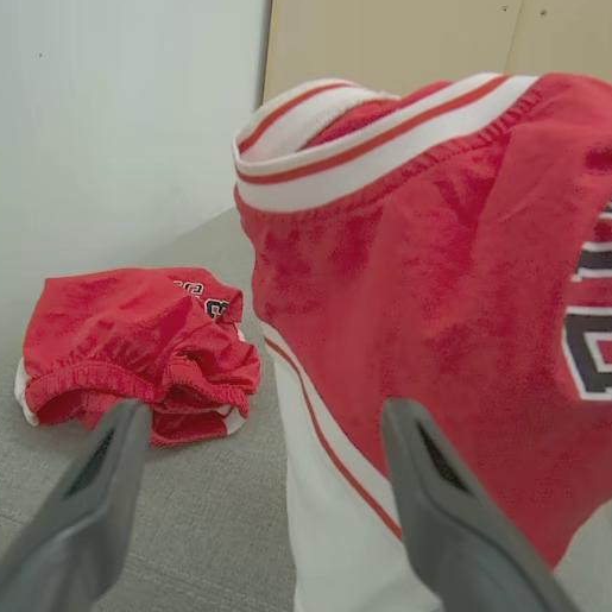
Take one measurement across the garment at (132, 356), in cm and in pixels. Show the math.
Physical size ≈ 15.8 cm
Edges: (23, 356), (257, 356)
Size in pixels = 257 - 23 = 234 px
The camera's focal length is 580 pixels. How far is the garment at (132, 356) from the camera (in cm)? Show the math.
Distance = focal length × physical size / size in pixels = 580 × 15.8 / 234 = 39.2 cm
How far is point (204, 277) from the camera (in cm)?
45.4
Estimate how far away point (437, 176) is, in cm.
16.4
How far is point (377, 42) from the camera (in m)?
1.238
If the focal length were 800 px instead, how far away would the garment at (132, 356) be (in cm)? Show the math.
Distance = focal length × physical size / size in pixels = 800 × 15.8 / 234 = 54.0 cm
